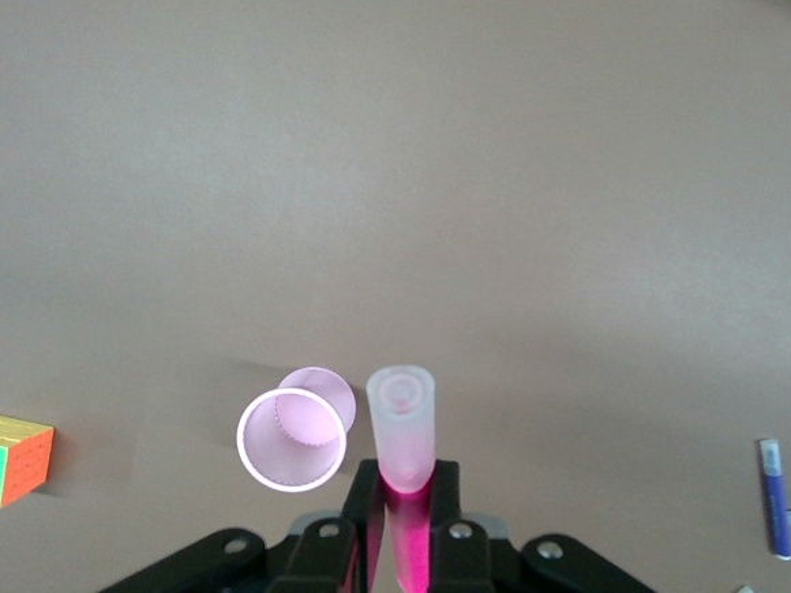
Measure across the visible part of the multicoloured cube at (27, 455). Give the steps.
Actual span ~ 6.9 cm
Endpoints: (27, 421), (27, 494)
Span in the image = 494 - 421 = 73 px
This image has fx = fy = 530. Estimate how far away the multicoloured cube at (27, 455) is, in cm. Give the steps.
Depth = focal length * actual span / span in the image = 530 * 6.9 / 73 = 50.1 cm
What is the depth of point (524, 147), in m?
0.508
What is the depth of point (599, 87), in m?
0.503
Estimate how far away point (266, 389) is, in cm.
52.9
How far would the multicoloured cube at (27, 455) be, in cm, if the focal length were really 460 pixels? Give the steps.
Depth = focal length * actual span / span in the image = 460 * 6.9 / 73 = 43.5 cm
